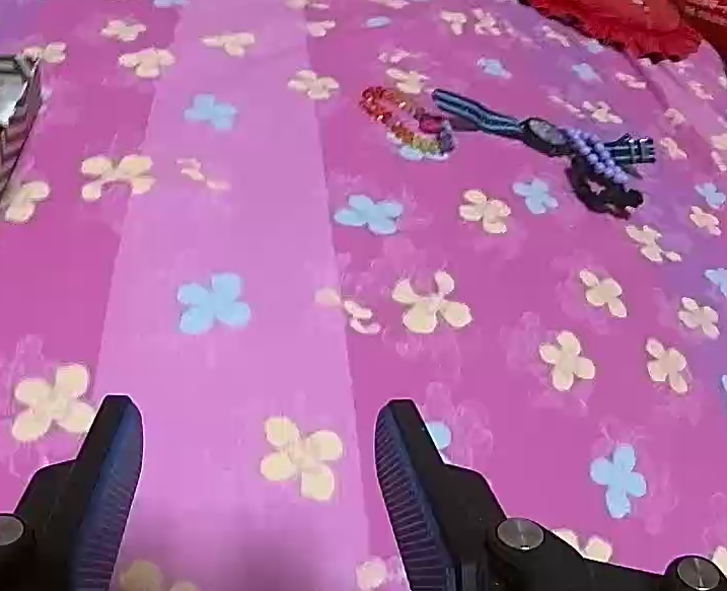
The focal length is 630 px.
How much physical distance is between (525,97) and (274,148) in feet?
0.94

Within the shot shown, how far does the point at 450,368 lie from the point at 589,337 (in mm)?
105

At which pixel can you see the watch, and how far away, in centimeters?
(543,133), 49.4 centimeters

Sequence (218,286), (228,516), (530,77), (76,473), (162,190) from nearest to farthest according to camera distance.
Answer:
(76,473) → (228,516) → (218,286) → (162,190) → (530,77)

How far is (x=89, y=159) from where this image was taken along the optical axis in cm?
33.8

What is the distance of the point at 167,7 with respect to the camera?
0.50 m

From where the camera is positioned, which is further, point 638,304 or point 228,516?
point 638,304

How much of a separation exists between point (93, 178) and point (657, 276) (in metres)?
0.39

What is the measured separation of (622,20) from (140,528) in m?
0.86

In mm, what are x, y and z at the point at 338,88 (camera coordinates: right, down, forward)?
(-17, -161, 469)

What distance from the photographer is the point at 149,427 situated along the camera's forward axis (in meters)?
0.24

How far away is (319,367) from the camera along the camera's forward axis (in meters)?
0.29

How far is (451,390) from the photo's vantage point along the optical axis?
0.31 metres

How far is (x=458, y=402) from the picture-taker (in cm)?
30.3

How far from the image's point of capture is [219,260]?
317 millimetres

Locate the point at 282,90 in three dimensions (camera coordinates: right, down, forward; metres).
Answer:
(-0.058, -0.153, 0.445)

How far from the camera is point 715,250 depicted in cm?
48.5

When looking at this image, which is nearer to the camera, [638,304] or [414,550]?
[414,550]
